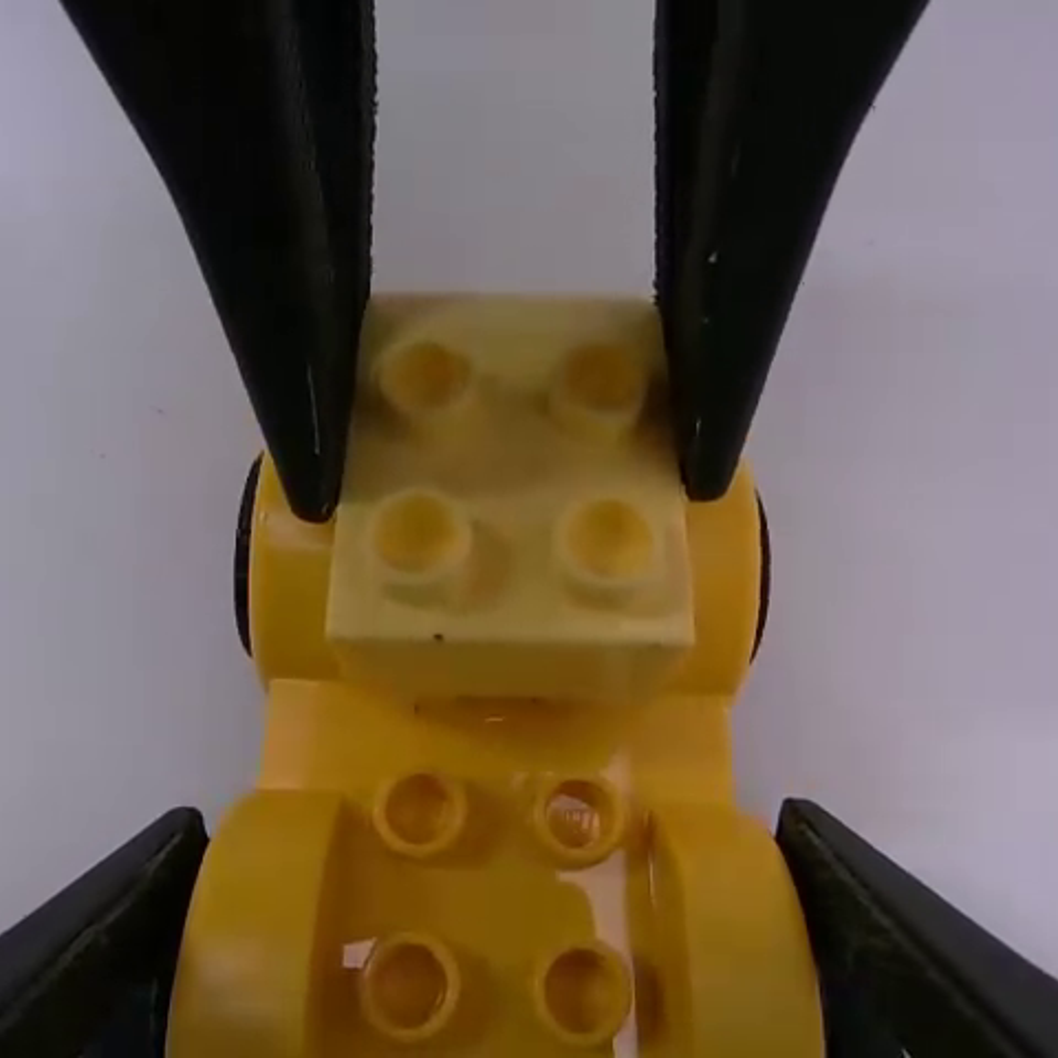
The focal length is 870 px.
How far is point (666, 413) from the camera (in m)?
0.09
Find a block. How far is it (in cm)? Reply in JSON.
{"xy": [512, 560], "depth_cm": 7.9}
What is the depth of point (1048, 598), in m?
0.13
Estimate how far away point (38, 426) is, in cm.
13.1
